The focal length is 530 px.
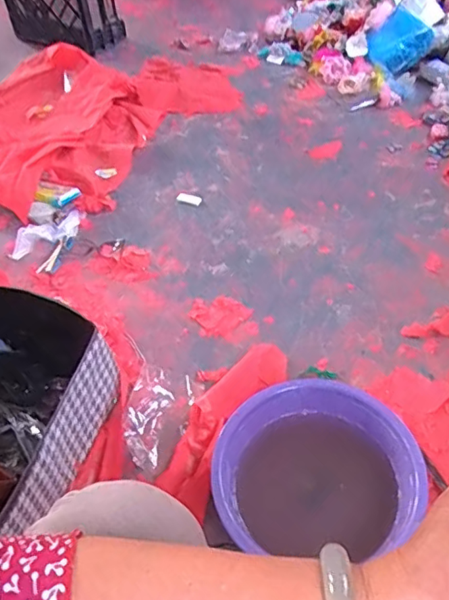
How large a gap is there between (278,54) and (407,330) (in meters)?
1.219

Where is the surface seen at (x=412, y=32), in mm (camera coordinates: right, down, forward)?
(590, -836, 1678)

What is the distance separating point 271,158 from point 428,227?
0.462m

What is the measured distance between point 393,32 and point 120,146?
93.6 centimetres

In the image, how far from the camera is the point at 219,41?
1.931 m

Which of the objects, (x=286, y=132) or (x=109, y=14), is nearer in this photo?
(x=286, y=132)

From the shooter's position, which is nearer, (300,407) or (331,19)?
(300,407)

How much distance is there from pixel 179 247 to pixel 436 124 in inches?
33.38

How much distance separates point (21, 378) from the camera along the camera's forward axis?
0.914 metres

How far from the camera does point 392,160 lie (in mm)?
1428

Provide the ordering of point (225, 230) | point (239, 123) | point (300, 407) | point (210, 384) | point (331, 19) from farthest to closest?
point (331, 19) > point (239, 123) > point (225, 230) > point (210, 384) > point (300, 407)

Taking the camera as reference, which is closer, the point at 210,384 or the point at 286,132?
the point at 210,384

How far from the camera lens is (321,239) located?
4.016 ft

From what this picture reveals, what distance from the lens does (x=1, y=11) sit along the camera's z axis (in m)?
2.336

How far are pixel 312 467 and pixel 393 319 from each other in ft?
1.169

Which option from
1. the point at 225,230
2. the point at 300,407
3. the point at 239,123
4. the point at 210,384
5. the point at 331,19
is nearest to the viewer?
the point at 300,407

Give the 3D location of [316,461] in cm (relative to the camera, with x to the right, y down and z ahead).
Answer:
(14.9, 26.2, 85.7)

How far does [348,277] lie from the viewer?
3.697 feet

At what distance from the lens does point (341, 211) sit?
129.2 centimetres

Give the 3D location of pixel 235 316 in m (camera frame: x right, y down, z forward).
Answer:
(0.023, 0.034, 1.083)

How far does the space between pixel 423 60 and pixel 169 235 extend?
105.8 centimetres

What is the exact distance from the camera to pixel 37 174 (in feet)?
4.421

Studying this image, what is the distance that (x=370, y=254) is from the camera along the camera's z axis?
3.878 feet
